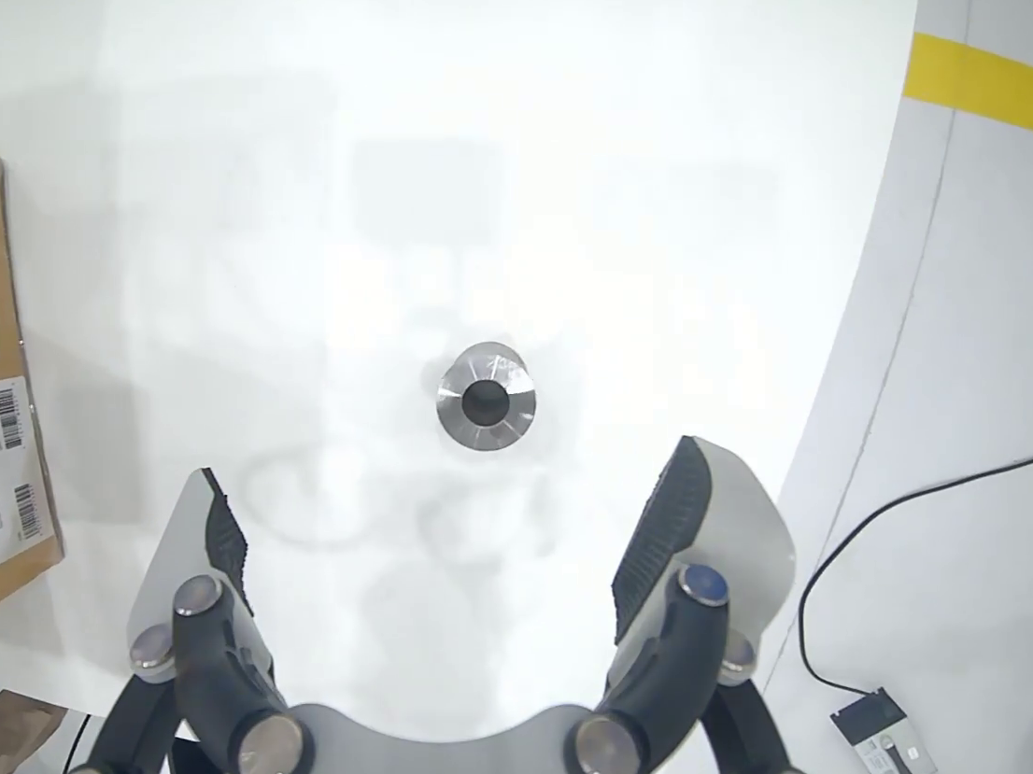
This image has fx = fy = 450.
required jaw opening for the small metal socket (centimetres) ... 4
